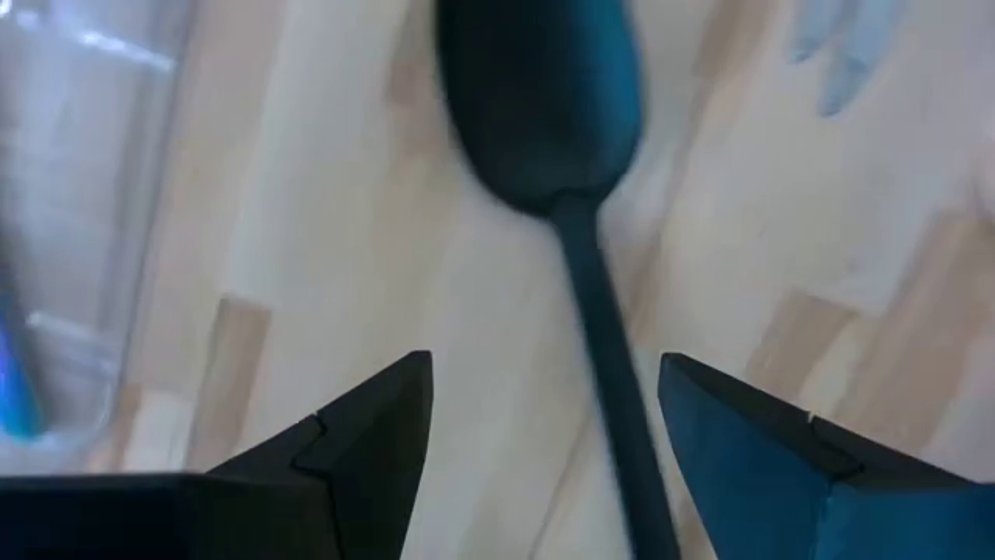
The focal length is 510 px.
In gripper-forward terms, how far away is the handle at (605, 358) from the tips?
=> around 8.9 cm
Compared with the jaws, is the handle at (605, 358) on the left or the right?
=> right
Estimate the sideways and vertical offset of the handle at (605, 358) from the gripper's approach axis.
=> right by 3.2 cm / down by 4.4 cm
